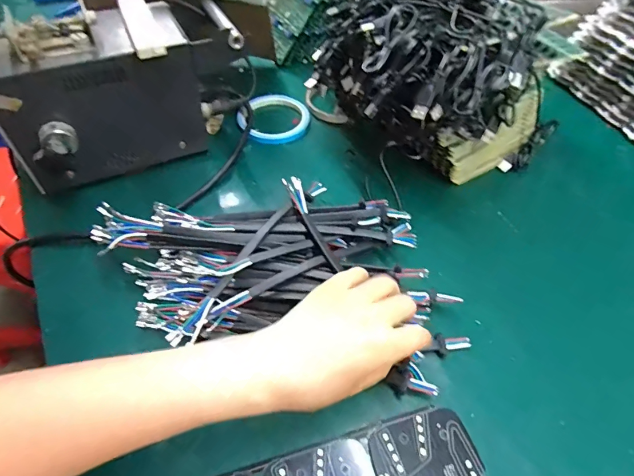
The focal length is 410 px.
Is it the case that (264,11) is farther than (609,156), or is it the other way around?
(609,156)

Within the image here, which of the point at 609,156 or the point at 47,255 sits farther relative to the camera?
the point at 609,156

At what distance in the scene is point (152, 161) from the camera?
18.51 inches

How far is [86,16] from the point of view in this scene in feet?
1.263

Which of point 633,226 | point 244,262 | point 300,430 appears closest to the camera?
point 300,430

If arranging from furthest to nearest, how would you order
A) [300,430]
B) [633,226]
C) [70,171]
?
1. [633,226]
2. [70,171]
3. [300,430]

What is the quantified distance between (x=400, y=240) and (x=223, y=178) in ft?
0.701

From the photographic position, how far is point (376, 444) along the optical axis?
1.013 feet

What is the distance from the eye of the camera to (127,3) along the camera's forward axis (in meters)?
0.421

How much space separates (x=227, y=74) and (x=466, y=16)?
34.5 centimetres

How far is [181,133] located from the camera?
466 millimetres

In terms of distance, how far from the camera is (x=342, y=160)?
1.656ft

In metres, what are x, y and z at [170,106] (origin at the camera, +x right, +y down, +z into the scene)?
(-0.154, -0.139, 0.435)

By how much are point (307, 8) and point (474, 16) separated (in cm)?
28.5

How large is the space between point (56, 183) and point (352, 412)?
381 millimetres

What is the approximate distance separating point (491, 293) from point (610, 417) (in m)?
0.140

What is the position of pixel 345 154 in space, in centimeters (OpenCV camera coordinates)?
(3.6, -10.4, 51.3)

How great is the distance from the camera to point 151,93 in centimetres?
41.8

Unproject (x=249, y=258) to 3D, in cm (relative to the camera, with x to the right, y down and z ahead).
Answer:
(-6.1, 1.8, 37.5)

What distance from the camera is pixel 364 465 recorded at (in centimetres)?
30.1

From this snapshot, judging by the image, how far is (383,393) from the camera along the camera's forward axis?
1.096ft

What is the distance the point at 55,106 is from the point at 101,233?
13.0cm

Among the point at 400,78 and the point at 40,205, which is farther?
the point at 40,205
